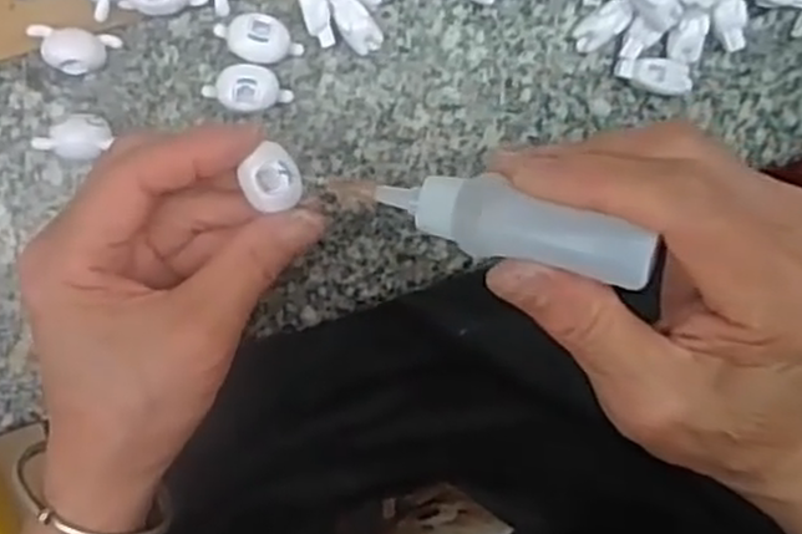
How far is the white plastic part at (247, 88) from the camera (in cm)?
35.2
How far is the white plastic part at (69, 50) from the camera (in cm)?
35.1
